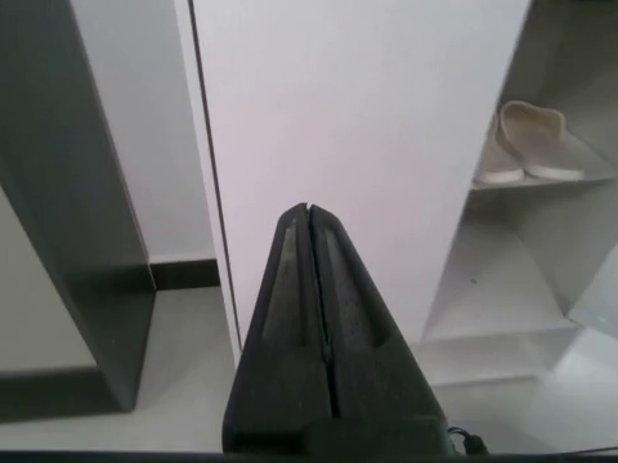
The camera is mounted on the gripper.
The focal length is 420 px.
Tell me which of the spot at (173,90) and the spot at (411,208) is more distant from the lens.
Options: the spot at (173,90) | the spot at (411,208)
the spot at (173,90)
Given 100 cm, is the spot at (13,390) nearer the camera than that?
Options: No | Yes
Yes
Which is the more faraway one, the spot at (268,34) or the spot at (582,214)?
Options: the spot at (582,214) | the spot at (268,34)
the spot at (582,214)
Along the viewing direction, how far away is the spot at (108,434)?
Options: 6.3 cm | 28.9 cm | 61.8 cm | 13.5 cm
61.8 cm
What's the straight distance from the spot at (582,214) over to the spot at (268,34)?
Options: 50.5 cm | 30.3 cm | 10.9 cm | 18.2 cm
50.5 cm
